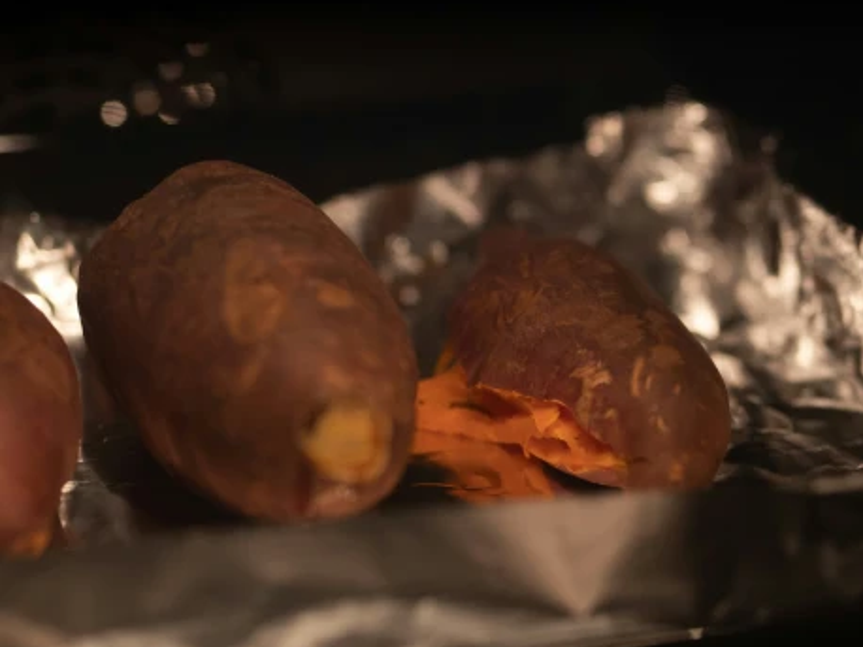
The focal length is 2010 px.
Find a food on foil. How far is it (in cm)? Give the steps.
Pixel: (253, 344)
Opposite edges: (136, 204), (377, 498)
Span in pixels = sqrt((377 - 136)**2 + (498 - 204)**2) = 380 px
Physical span ~ 10.0 cm
Distance = focal length * physical span / span in pixels = 2010 * 10.0 / 380 = 52.9 cm
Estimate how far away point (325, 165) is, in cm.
68.6
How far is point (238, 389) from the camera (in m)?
0.519
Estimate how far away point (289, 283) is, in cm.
52.8
